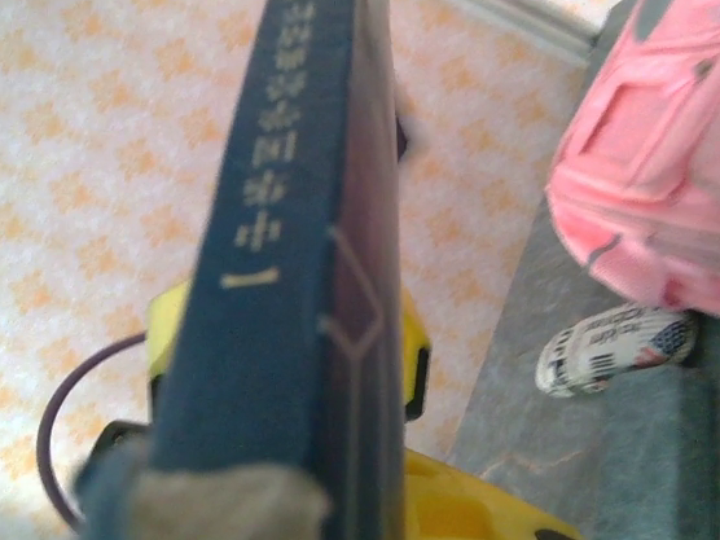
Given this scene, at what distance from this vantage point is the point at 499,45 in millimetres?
754

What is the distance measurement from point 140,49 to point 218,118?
13.4cm

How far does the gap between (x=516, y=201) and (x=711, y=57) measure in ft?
1.359

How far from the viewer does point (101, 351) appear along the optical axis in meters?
0.664

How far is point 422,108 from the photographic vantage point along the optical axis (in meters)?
0.738

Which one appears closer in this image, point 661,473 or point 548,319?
point 661,473

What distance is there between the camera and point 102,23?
669 mm

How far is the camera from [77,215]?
668 mm

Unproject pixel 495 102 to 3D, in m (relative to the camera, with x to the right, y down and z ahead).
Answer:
(0.201, -0.248, 0.756)

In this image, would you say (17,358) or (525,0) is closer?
(17,358)

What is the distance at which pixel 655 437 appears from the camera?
1.061ft

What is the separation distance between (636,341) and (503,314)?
0.303 m

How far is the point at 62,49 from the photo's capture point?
66.2cm

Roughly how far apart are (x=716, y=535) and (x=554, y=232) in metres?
0.383

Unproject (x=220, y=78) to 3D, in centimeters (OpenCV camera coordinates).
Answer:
(-19.0, -26.1, 69.4)

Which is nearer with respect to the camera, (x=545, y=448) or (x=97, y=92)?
(x=545, y=448)

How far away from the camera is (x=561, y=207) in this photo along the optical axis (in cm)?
48.0

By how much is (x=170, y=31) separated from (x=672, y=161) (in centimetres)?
62.8

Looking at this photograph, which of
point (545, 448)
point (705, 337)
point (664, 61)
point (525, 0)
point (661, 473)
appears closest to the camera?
point (661, 473)

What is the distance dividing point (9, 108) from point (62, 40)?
112mm

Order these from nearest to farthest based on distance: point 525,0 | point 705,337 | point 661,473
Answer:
point 661,473, point 705,337, point 525,0

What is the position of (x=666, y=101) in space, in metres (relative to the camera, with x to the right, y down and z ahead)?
(0.231, -0.127, 0.383)

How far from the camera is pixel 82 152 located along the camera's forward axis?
668 mm
